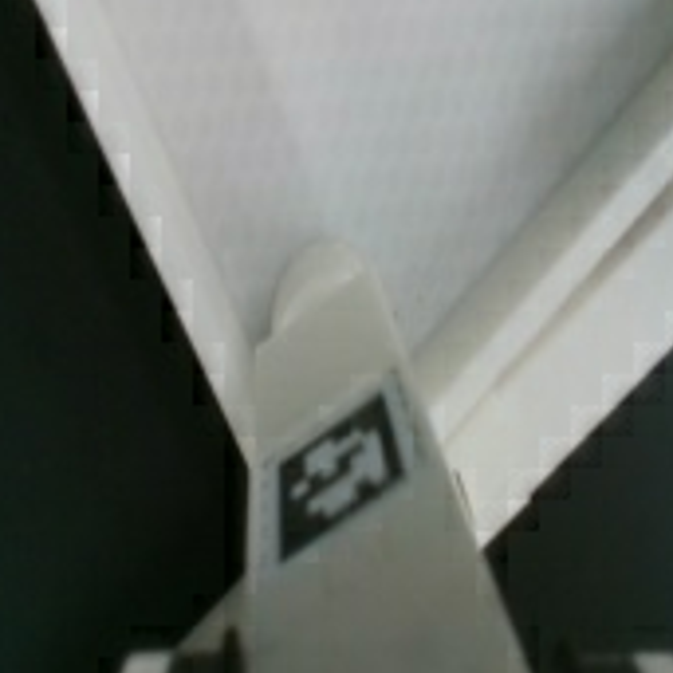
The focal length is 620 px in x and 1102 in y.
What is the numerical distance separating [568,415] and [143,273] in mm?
121

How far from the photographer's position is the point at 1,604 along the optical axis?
0.192 m

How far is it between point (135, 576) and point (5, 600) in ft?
0.126

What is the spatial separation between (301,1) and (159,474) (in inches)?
3.48

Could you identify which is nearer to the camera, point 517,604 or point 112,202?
point 112,202

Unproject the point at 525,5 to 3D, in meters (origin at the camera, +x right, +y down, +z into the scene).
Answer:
(0.053, -0.052, 0.175)

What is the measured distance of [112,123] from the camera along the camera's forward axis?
14.4 cm

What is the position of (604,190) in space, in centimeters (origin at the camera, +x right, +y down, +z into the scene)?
(7.2, -2.2, 16.7)

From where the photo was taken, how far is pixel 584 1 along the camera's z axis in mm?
176

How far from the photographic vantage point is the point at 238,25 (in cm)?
16.9

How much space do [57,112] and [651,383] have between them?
0.603ft

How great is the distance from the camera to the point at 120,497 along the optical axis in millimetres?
189

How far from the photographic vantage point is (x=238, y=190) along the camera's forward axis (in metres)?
0.176

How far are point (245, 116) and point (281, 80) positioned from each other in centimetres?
1.1

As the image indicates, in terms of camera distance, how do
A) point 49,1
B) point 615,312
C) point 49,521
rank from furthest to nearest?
1. point 49,521
2. point 615,312
3. point 49,1

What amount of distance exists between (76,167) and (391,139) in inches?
3.41

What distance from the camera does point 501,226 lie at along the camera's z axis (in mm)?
185

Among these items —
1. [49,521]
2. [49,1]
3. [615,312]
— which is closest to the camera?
[49,1]

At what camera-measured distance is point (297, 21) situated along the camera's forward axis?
17.0 cm

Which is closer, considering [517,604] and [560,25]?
[560,25]

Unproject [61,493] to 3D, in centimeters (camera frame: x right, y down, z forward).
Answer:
(-8.2, 2.6, 18.8)

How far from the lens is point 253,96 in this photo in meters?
0.172
